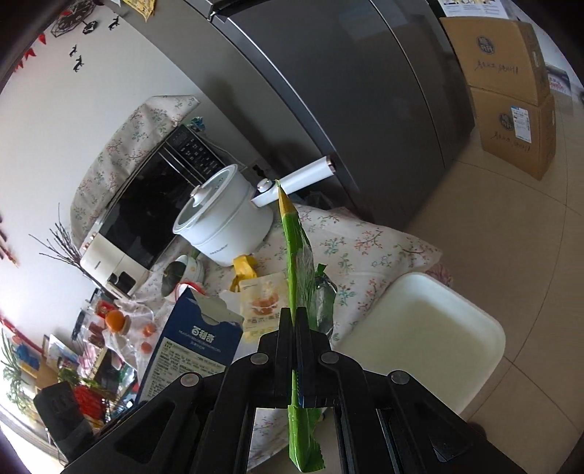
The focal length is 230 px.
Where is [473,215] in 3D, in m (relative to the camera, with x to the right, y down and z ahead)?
(0.578, -0.130, 0.546)

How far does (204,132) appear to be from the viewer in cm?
78.6

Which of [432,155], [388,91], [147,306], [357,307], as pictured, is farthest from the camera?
[147,306]

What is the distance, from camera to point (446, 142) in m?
0.599

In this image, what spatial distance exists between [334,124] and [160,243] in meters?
0.617

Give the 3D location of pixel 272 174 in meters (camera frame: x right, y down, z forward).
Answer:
(-0.103, -0.390, 1.025)

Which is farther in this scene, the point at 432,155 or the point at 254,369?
the point at 432,155

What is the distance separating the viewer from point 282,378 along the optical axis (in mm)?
73

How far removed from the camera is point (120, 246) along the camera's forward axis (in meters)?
0.567

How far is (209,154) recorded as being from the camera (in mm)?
601

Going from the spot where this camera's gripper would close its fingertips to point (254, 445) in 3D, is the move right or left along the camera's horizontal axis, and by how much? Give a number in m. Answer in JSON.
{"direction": "left", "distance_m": 0.067}

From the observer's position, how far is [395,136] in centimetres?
48.7

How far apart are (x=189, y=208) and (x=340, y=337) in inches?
19.90

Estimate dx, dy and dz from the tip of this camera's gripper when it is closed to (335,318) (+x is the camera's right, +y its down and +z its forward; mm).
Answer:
(60, 56, 190)

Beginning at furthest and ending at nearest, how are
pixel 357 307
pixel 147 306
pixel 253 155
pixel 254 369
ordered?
pixel 253 155, pixel 147 306, pixel 357 307, pixel 254 369

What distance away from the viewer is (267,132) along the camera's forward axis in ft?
2.105

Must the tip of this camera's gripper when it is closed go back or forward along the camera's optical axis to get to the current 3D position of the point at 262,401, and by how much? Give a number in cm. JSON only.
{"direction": "back", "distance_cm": 6.3}

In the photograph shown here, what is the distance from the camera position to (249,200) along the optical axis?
1.658 ft

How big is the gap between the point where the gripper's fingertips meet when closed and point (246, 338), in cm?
21.4

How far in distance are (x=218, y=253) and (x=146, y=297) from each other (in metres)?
0.465

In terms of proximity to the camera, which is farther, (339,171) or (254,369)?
(339,171)

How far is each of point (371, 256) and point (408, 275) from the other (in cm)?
7.1

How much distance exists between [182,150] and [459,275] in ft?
2.831

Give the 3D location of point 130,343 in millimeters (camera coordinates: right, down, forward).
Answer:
(-546, 295, 567)

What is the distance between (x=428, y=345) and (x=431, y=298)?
83 millimetres

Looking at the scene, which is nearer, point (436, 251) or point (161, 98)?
point (436, 251)

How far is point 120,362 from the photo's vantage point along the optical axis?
0.846m
